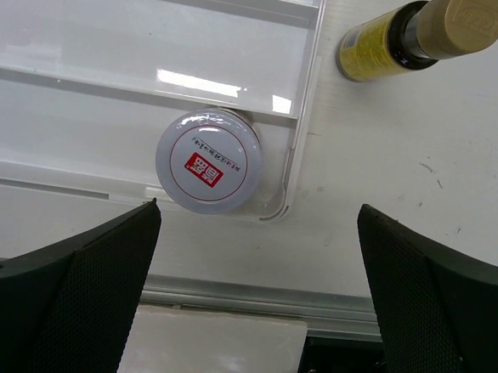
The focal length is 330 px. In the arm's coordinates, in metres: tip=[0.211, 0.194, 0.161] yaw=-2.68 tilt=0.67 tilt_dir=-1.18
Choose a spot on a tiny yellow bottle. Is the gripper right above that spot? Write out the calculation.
Tiny yellow bottle: at (455, 25)
Spot straight below the gripper: (257, 186)
Offset right in the picture ≈ 0.083 m
Offset up in the picture ≈ 0.081 m
Picture right, in the arm's axes = (cos(yaw), sin(yaw)) = (cos(-2.68), sin(-2.68)) = (-0.895, -0.445)
Picture up, in the arm's axes = (-sin(yaw), cos(yaw)) = (0.445, -0.895)
Move = offset right × picture right + offset up × picture up = 0.083 × (-0.895, -0.445) + 0.081 × (0.445, -0.895) = (-0.038, -0.109) m
New position = tip + move = (0.211, 0.194) + (-0.038, -0.109) = (0.173, 0.085) m
Distance to move = √((-0.038)² + (-0.109)²) = 0.115 m
Lined up (within 0.02 m)? 0.115 ≥ 0.02, so no
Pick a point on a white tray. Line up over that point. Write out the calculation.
White tray: at (112, 51)
Spot straight below the gripper: (257, 186)
Offset right in the picture ≈ -0.115 m
Offset up in the picture ≈ 0.088 m
Picture right, in the arm's axes = (cos(yaw), sin(yaw)) = (cos(-2.68), sin(-2.68)) = (-0.895, -0.445)
Picture up, in the arm's axes = (-sin(yaw), cos(yaw)) = (0.445, -0.895)
Move = offset right × picture right + offset up × picture up = -0.115 × (-0.895, -0.445) + 0.088 × (0.445, -0.895) = (0.142, -0.028) m
New position = tip + move = (0.211, 0.194) + (0.142, -0.028) = (0.353, 0.166) m
Distance to move = √(0.142² + (-0.028)²) = 0.145 m
Lined up already (within 0.02 m)? 0.145 ≥ 0.02, so no
